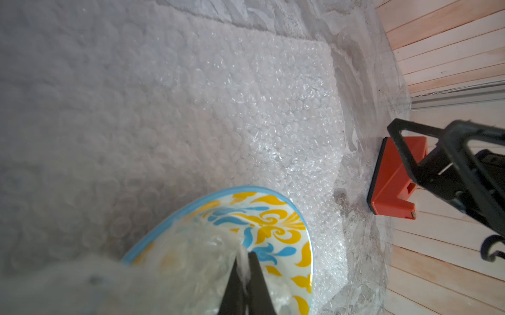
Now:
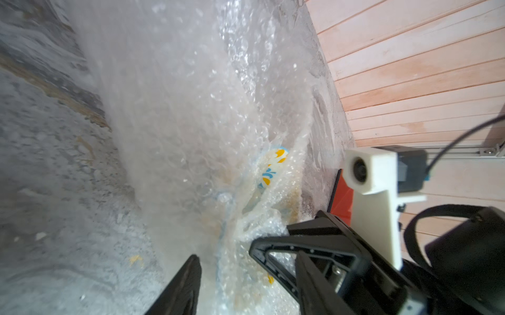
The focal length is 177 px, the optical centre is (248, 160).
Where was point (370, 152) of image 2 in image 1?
moved
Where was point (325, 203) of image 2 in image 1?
[365, 189]
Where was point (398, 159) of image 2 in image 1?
moved
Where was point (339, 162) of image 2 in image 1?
[384, 127]
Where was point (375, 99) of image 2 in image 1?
[447, 21]
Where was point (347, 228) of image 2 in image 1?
moved
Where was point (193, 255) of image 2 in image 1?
moved
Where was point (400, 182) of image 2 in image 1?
moved
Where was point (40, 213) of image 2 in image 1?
out of view
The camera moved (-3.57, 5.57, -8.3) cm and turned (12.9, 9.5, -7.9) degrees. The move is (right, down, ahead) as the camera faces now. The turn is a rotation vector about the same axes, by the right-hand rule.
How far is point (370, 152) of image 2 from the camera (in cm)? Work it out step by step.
In image 1: it moved, so can't triangulate
Estimated depth ≈ 12.6 cm
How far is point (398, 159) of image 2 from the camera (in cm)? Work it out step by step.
In image 1: it moved, so can't triangulate
Estimated depth ≈ 12.1 cm
